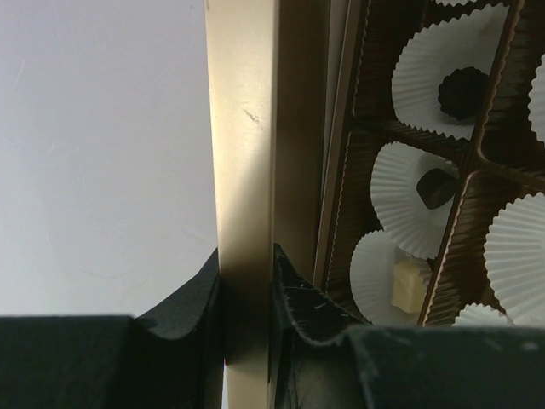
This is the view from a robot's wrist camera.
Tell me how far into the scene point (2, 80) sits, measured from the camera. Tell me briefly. Looks like 28.7 centimetres.
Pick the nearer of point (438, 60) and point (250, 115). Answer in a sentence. Point (250, 115) is nearer the lens.
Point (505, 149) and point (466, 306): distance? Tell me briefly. roughly 10.0 centimetres
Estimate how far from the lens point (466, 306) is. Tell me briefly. 22.9 centimetres, roughly.
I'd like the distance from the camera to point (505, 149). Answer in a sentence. Its depth is about 18.2 centimetres.
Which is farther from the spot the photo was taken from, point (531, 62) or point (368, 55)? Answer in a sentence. It's point (368, 55).
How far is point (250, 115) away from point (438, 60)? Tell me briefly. About 17.7 centimetres apart.
